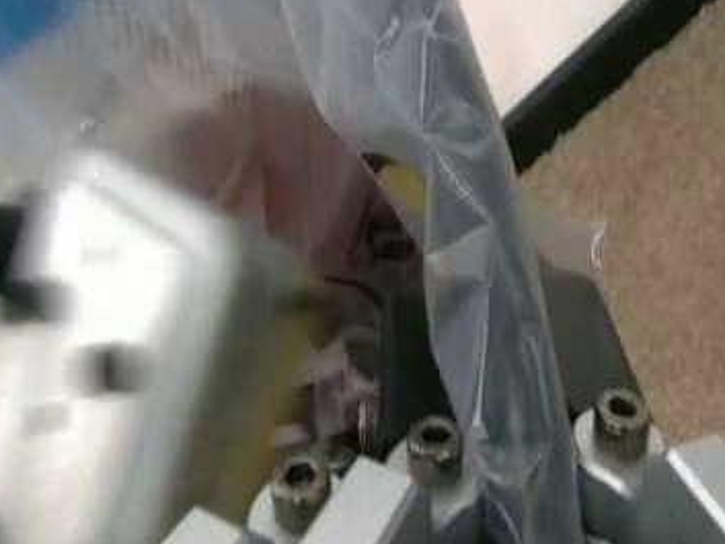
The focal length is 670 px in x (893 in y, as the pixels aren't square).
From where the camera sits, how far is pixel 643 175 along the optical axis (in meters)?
0.494

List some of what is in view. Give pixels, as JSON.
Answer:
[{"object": "bag", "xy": [428, 93]}]

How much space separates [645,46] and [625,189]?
89 mm

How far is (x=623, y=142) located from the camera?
1.678 feet

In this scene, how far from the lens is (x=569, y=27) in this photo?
1.615 feet

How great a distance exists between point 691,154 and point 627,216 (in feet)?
0.183

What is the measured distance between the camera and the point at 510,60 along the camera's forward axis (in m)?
0.497

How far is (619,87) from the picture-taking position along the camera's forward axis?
1.725ft

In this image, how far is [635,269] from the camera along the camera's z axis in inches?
18.75

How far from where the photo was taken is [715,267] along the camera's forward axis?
441mm

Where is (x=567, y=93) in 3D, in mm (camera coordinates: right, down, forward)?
(164, -107, 519)

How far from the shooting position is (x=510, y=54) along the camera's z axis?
494 mm

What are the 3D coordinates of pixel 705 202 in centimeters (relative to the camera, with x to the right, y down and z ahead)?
(24.4, -3.7, 45.8)
